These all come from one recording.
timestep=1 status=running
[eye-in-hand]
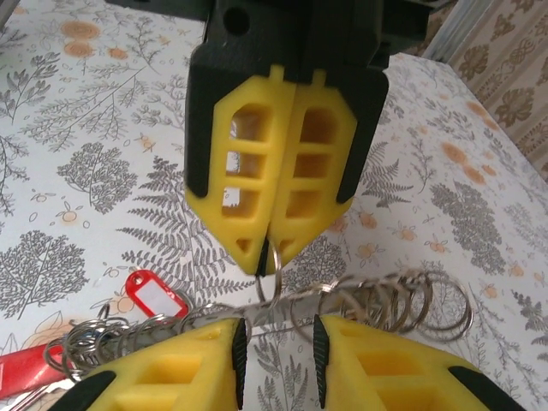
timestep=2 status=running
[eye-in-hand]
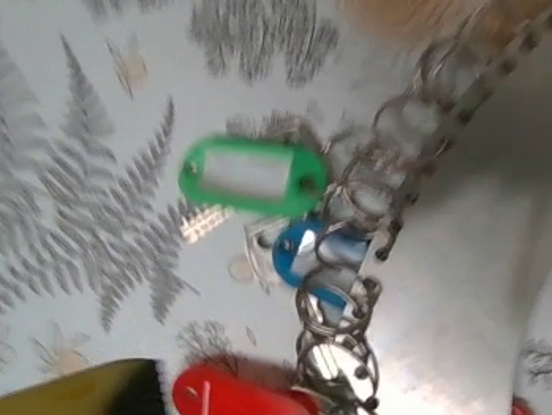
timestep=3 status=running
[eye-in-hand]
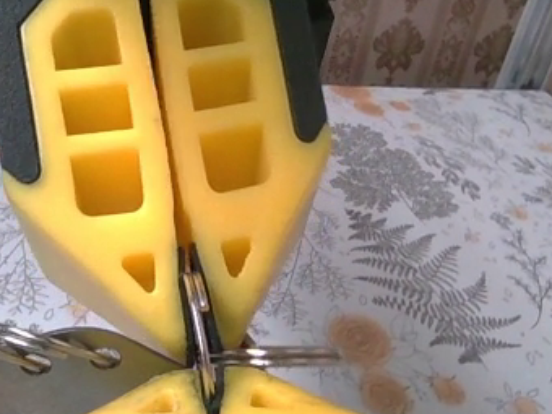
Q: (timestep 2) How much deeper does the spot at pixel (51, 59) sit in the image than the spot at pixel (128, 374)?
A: ~12.5cm
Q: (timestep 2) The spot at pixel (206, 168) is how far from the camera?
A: ~20.3cm
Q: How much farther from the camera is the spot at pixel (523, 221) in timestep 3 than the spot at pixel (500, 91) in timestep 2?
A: 37.0cm
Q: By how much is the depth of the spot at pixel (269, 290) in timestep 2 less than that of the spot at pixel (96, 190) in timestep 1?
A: 6.0cm
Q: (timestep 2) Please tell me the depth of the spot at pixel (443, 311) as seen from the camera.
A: ~18.8cm
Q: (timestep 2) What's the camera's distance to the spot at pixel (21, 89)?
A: ~21.8cm
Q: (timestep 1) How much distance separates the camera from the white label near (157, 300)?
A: ~22.4cm
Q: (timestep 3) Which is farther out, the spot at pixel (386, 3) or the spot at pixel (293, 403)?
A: The spot at pixel (386, 3)
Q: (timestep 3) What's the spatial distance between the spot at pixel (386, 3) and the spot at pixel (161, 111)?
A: ~70.9cm
